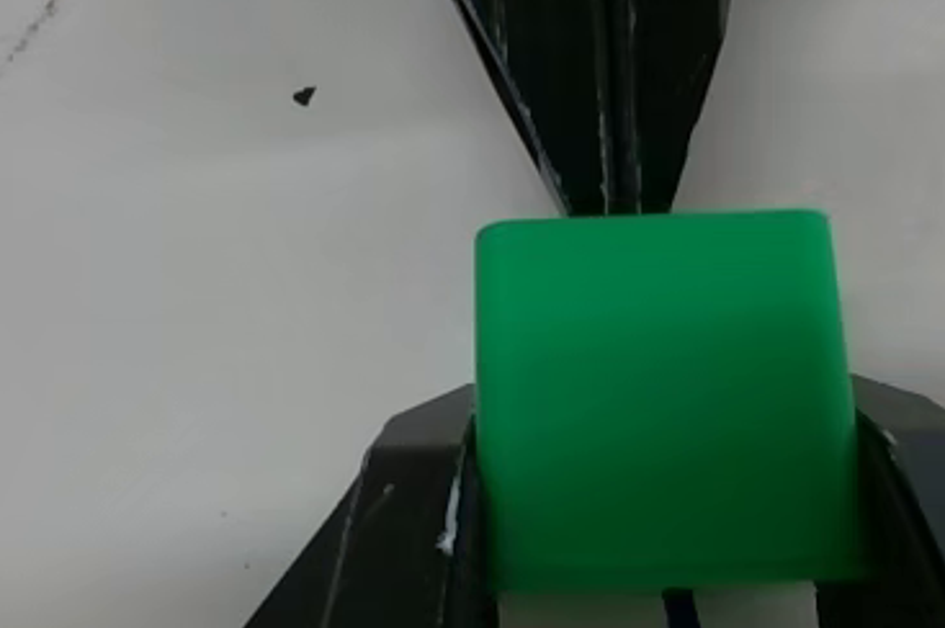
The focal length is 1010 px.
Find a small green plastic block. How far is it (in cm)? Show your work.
Position in the image: (665, 420)
Edge pixels: (478, 410), (851, 394)
Span in pixels = √((851 − 478)² + (410 − 394)²) = 373 px
Real span ≈ 2.8 cm
Distance = focal length × real span / span in pixels = 1010 × 2.8 / 373 = 7.6 cm
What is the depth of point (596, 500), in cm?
7.4
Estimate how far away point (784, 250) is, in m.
0.077
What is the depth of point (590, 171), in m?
0.085
